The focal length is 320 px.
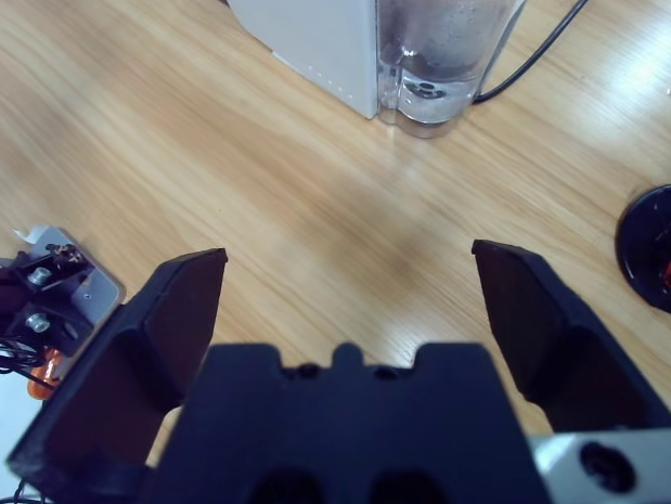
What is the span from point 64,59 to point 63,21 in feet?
0.180

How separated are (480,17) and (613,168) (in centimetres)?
20.0

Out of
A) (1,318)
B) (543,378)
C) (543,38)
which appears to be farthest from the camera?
(543,38)

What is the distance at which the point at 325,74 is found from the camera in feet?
0.957

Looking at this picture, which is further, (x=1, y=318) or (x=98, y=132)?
(x=98, y=132)

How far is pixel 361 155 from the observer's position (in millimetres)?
305

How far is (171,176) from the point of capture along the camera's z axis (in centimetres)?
32.7

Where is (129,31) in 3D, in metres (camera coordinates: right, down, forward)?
(-0.224, -0.240, 0.363)

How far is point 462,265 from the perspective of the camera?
27.7cm

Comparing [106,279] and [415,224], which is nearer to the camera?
[415,224]

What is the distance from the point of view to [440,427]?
0.142 ft

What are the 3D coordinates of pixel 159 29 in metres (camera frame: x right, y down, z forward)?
(-0.188, -0.238, 0.357)

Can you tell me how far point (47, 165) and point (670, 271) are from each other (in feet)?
1.895

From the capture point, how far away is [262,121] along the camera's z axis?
12.75 inches

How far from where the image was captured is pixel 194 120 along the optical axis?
33.4cm

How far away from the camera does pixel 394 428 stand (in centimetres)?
4.3

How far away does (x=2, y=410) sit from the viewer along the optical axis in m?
0.311

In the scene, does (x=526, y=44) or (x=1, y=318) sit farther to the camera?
(x=526, y=44)

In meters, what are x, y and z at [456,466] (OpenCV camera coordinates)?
(0.015, 0.027, 0.039)

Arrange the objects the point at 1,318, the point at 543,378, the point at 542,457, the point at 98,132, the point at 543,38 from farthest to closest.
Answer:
1. the point at 98,132
2. the point at 543,38
3. the point at 1,318
4. the point at 543,378
5. the point at 542,457

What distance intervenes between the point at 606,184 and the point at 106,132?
1.581 ft

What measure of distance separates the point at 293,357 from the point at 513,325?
222 millimetres

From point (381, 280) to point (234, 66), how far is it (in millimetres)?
261
